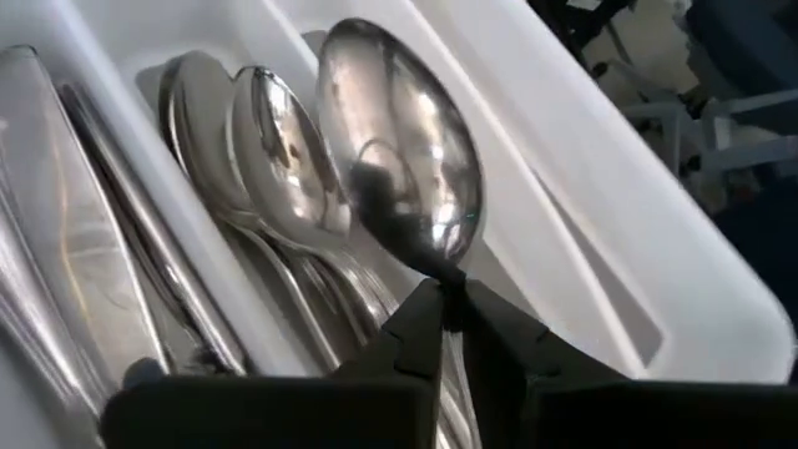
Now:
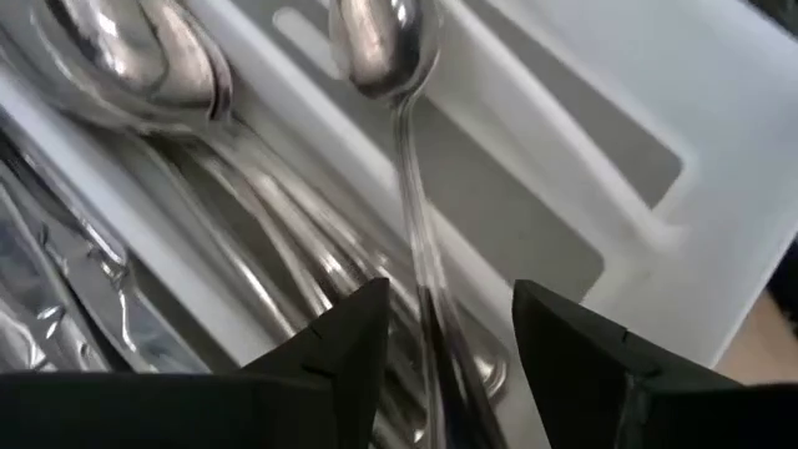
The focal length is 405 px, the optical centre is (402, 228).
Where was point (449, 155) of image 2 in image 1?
[491, 288]
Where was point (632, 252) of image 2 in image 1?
hidden
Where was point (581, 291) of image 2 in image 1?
hidden
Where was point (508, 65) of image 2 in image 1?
[558, 232]
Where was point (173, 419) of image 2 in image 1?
on the gripper
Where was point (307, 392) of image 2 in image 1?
on the gripper
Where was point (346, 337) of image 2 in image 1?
on the gripper
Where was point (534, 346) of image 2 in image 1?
on the gripper
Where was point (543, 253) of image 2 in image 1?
hidden
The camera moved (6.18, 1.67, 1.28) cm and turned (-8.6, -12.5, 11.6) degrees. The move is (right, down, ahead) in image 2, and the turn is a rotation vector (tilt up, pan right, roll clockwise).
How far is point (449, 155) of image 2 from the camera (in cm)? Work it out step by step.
Match in image 1: (491, 288)
Lens distortion: small
Corrected for the turn = (491, 288) rotated by (8.6, 12.5, -11.6) degrees = (593, 199)
Parallax in x = 593 - 449 = 144 px
Pixels from centre = 593 - 402 = 191 px
Depth = (focal length * move right - pixels from centre * move ahead) / parallax = (405 * 6.18 - 191 * 1.28) / 144 = (2502.9 - 244.48) / 144 = 2258.42 / 144 = 15.7 cm
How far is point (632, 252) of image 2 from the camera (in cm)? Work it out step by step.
Match in image 1: hidden, so can't triangulate
Estimated depth: about 14.3 cm
